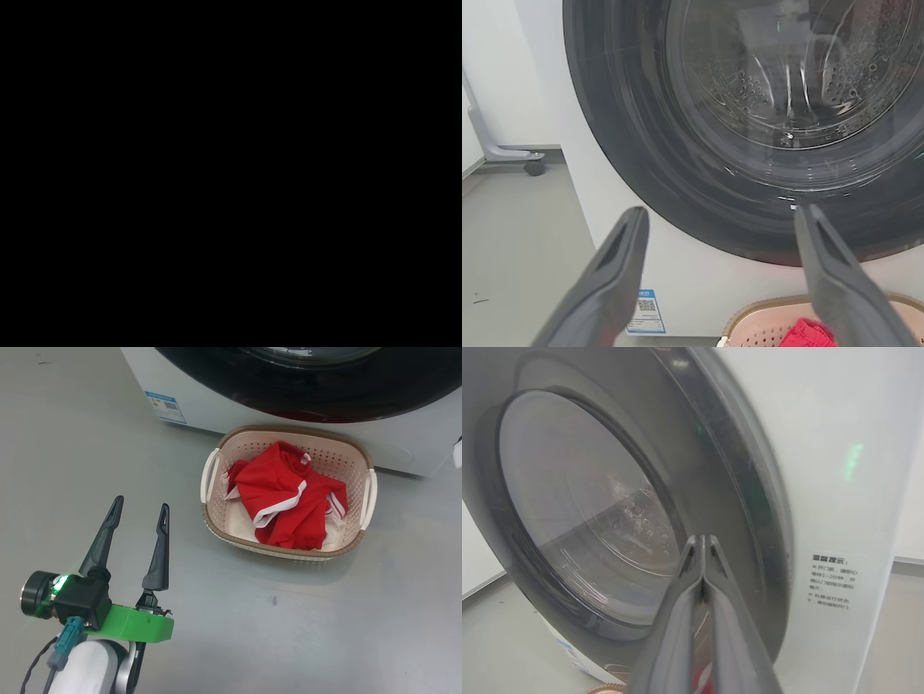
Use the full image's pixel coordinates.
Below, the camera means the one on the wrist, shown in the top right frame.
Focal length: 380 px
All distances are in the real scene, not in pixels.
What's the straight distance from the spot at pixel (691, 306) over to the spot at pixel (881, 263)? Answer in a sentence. The 3D distance between the spot at pixel (691, 306) and the spot at pixel (881, 263) comes to 25.0 centimetres.
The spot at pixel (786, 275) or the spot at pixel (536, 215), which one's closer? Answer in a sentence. The nearer to the camera, of the spot at pixel (536, 215) and the spot at pixel (786, 275), is the spot at pixel (786, 275).
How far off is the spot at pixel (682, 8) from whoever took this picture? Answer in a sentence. From the lens, the spot at pixel (682, 8) is about 34.0 centimetres away.
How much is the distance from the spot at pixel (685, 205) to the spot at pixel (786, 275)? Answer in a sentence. A string stretched from the spot at pixel (685, 205) to the spot at pixel (786, 275) would measure 16.4 centimetres.
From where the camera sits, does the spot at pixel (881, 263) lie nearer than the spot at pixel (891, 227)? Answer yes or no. no
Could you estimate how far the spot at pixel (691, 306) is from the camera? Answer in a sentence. Looking through the camera, the spot at pixel (691, 306) is about 52.4 centimetres away.
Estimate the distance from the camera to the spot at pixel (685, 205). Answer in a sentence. The distance from the camera to the spot at pixel (685, 205) comes out to 40.3 centimetres.
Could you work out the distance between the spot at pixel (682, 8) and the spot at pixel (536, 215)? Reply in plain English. Straight-line distance, the spot at pixel (682, 8) to the spot at pixel (536, 215): 73.2 centimetres.
